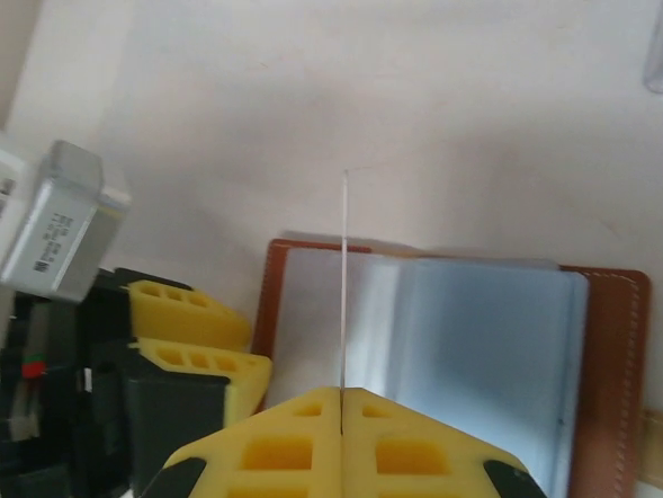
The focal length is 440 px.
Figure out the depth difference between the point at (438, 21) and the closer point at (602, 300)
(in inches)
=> 2.2 inches
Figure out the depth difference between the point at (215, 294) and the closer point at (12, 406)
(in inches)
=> 4.3 inches
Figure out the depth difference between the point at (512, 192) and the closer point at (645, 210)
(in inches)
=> 1.0 inches
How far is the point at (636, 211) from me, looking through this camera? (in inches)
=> 5.6 inches
